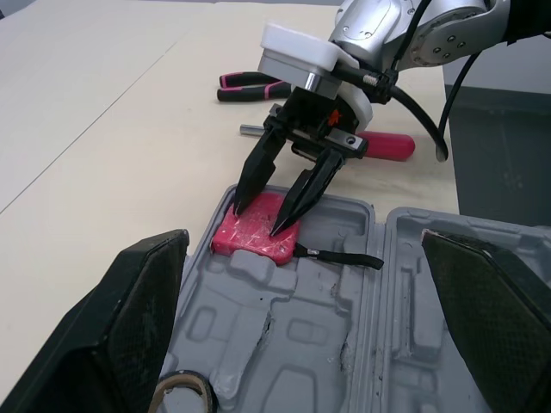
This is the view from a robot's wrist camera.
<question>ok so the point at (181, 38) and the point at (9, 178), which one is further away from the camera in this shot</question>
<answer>The point at (181, 38) is further away.</answer>
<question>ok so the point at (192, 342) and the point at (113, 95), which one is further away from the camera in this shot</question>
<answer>The point at (113, 95) is further away.</answer>
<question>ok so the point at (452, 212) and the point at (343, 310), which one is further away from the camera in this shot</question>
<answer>The point at (452, 212) is further away.</answer>
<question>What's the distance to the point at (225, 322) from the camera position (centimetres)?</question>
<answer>I'd say 21.3 cm.</answer>
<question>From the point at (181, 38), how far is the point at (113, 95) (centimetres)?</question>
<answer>Estimated: 17.9 cm.</answer>
